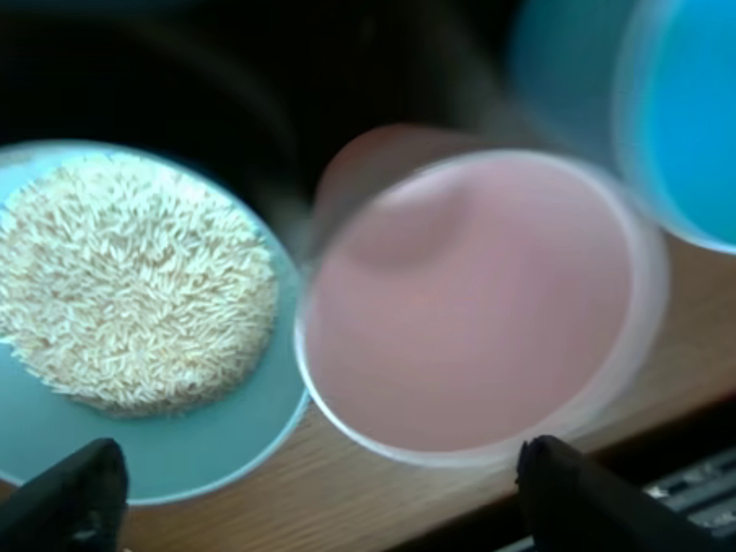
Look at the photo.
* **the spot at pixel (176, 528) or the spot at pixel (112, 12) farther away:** the spot at pixel (176, 528)
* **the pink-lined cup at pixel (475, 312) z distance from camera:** 15.5 cm
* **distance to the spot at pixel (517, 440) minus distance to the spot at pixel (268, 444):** -3.6 cm
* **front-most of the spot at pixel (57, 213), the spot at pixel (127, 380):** the spot at pixel (57, 213)
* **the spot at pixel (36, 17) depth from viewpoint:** 14.6 cm
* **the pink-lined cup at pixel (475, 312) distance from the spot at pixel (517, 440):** 4.0 cm
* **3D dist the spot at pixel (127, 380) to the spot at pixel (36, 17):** 12.2 cm
